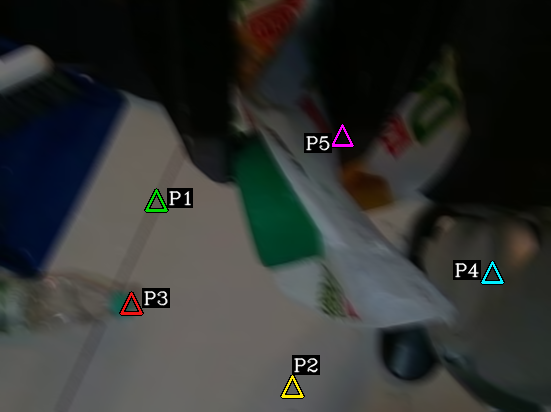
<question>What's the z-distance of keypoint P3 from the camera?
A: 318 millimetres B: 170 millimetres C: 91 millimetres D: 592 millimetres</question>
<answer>D</answer>
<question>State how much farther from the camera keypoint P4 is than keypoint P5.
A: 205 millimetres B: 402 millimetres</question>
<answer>A</answer>
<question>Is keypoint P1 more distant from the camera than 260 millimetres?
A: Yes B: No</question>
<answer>A</answer>
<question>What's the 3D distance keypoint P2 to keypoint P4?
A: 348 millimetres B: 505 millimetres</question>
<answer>A</answer>
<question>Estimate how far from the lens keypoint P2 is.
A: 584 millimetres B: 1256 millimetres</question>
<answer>A</answer>
